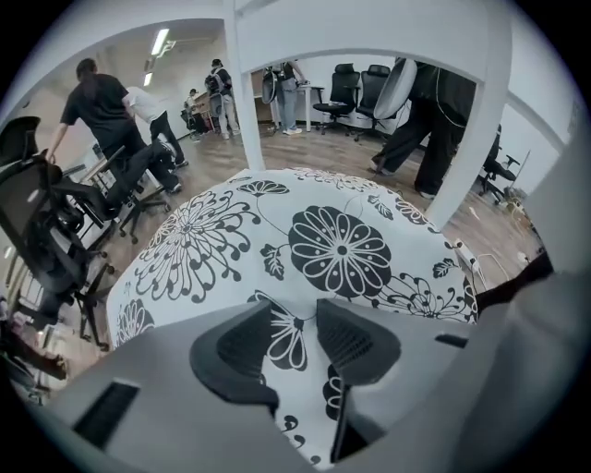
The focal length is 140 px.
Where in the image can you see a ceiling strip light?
[162,42]

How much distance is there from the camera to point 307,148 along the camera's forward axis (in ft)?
4.777

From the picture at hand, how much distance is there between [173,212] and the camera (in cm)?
93.8

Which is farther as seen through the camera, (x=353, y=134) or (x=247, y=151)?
(x=353, y=134)

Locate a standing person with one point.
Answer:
(435, 112)

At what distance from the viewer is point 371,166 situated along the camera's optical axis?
1.076 metres

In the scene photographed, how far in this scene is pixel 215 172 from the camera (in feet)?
4.263

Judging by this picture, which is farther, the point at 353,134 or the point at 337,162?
the point at 353,134

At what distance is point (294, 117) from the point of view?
176.1cm

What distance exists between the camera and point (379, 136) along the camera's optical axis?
1.712m

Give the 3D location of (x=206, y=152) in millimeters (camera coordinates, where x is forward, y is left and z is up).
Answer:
(1876, 1462, 1347)

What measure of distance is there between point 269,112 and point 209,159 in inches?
78.07

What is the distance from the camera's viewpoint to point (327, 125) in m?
1.964

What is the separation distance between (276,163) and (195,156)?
1710 mm

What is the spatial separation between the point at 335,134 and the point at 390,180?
4.323 ft

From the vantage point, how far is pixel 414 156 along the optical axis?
1324 mm

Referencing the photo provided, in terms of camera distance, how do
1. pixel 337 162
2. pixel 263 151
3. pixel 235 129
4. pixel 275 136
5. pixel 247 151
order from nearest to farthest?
pixel 247 151 < pixel 337 162 < pixel 263 151 < pixel 275 136 < pixel 235 129

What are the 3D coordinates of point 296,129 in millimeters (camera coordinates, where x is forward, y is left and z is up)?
(1884, -27, 1643)

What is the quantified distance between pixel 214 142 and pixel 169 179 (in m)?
1.849

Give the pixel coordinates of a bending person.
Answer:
[102, 105]
